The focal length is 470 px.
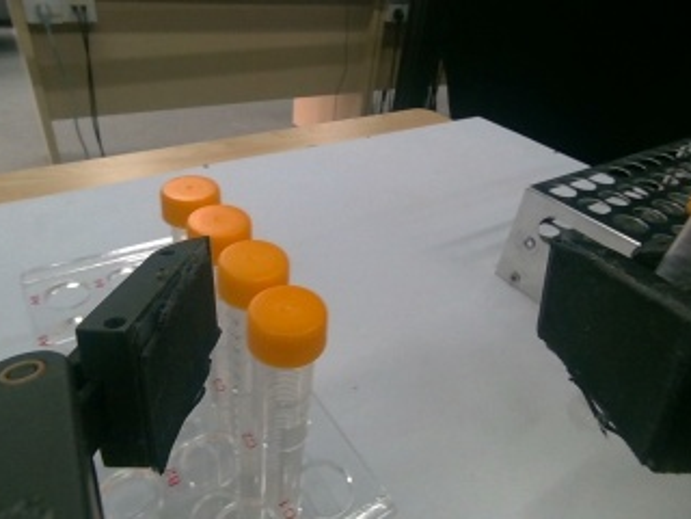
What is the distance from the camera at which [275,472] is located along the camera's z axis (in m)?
0.141

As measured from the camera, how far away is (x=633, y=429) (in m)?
0.076

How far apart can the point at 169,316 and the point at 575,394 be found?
26.0cm

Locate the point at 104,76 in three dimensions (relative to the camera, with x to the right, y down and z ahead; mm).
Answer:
(-715, -541, 1359)

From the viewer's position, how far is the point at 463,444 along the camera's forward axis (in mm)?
235

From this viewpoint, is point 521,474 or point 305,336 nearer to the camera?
point 305,336

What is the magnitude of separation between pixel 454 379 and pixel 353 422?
0.068 metres

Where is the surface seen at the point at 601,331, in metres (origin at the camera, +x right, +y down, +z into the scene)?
(0.045, 0.013, 0.083)

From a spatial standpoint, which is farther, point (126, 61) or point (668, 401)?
point (126, 61)

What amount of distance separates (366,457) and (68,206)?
30.3cm

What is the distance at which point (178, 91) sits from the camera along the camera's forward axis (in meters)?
1.491

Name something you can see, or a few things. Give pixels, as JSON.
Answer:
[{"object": "clear acrylic tube rack", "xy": [61, 297]}]

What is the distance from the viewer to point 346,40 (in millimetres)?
1691

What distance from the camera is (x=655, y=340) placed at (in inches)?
2.86

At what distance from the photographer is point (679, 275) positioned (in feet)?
0.496

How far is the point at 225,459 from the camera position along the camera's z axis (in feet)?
0.466

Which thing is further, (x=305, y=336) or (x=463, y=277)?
(x=463, y=277)

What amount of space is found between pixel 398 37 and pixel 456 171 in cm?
147.2
